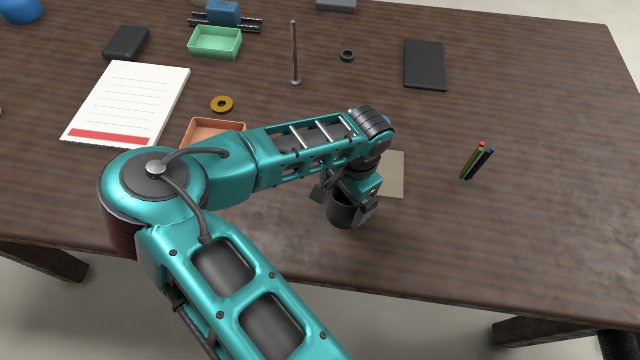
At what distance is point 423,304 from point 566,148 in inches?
31.27

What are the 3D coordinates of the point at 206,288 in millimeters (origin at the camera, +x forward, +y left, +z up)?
(241, 81, -77)

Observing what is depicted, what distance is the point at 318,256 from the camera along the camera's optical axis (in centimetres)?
67.4

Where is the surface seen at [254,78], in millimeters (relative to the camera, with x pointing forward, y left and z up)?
(924, 179, 278)

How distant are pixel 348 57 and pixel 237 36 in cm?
32.1

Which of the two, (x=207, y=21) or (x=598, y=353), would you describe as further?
(x=598, y=353)

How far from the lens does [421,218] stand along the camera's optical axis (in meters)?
0.722

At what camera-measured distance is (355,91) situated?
90.9cm

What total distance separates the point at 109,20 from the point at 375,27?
2.689ft

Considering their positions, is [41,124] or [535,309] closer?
[535,309]

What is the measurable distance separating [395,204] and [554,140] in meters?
0.456

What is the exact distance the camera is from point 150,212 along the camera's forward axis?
25.9 centimetres

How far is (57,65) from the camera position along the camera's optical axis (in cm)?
93.2

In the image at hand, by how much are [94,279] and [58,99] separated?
2.684 ft

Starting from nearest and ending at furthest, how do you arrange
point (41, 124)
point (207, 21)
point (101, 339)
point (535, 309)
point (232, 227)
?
point (232, 227), point (535, 309), point (41, 124), point (207, 21), point (101, 339)

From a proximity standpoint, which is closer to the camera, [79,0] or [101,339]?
[79,0]

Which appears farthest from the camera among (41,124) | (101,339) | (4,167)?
(101,339)

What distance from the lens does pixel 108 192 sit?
0.259 m

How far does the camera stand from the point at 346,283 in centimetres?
65.1

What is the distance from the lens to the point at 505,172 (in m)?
0.787

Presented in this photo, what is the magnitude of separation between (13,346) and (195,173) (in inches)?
59.45

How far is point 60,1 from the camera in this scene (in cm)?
108.0

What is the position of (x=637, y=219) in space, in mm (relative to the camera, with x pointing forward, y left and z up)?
(733, -689, -86)
